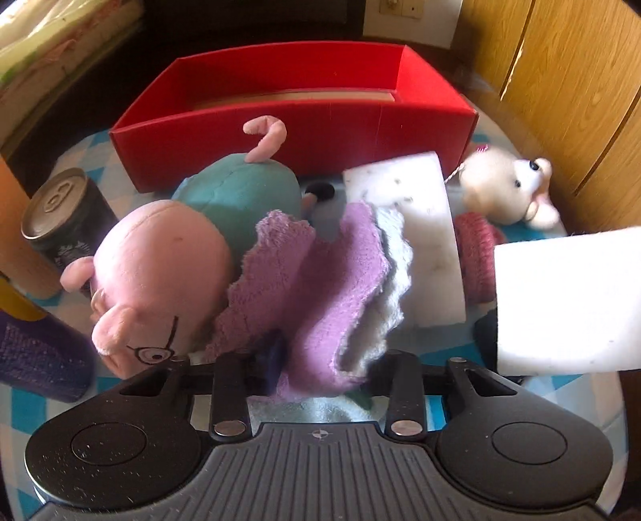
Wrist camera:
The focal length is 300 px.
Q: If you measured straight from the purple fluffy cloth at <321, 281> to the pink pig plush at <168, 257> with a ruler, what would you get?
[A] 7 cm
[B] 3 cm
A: A
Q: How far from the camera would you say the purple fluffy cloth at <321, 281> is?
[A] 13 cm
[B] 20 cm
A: A
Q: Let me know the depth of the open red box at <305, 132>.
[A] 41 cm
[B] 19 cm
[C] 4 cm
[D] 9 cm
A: B
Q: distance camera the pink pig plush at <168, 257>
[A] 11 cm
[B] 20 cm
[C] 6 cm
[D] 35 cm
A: A
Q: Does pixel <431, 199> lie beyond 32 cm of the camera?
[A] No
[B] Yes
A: A
